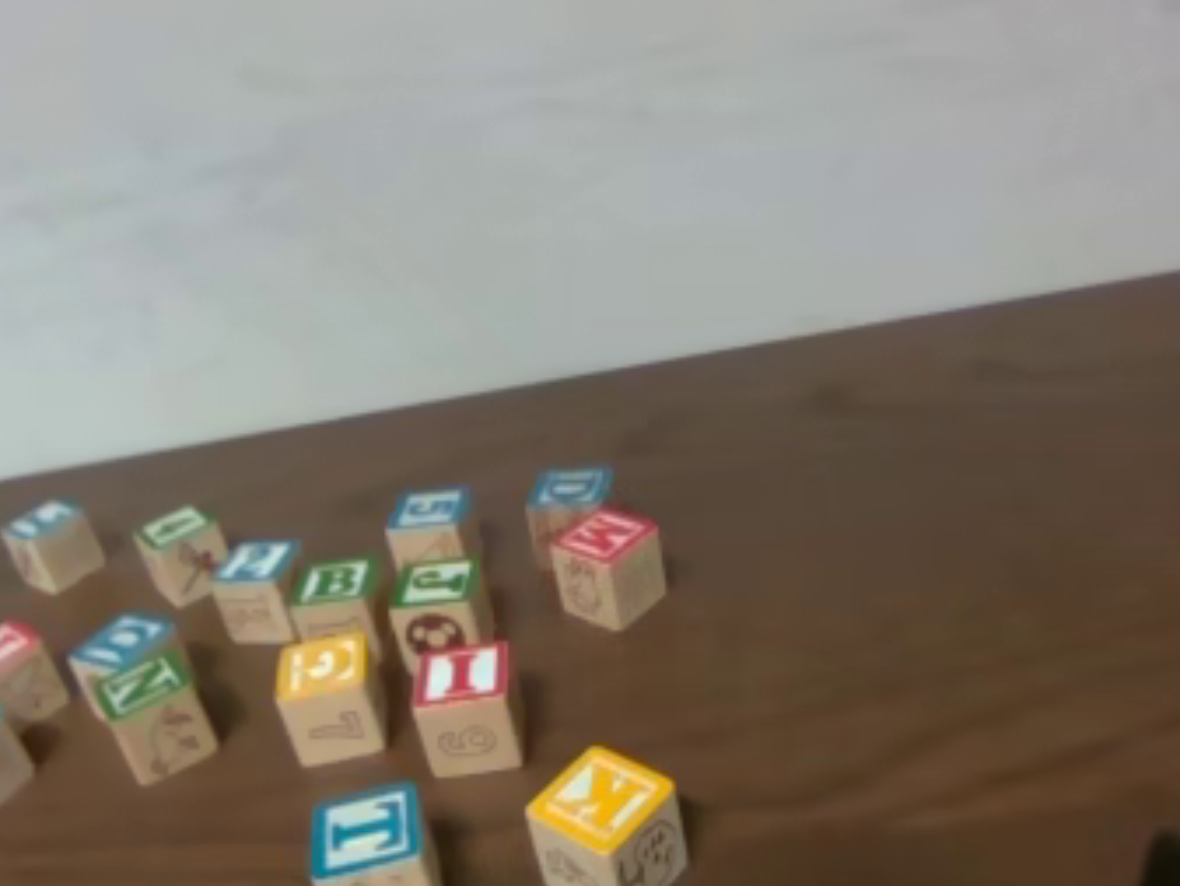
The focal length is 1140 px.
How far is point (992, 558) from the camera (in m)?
0.407
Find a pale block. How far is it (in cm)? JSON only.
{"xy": [611, 569], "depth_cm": 40.1}
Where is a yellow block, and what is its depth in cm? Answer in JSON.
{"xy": [611, 793], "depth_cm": 30.2}
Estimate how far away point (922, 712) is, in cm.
34.8
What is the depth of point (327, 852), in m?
0.304
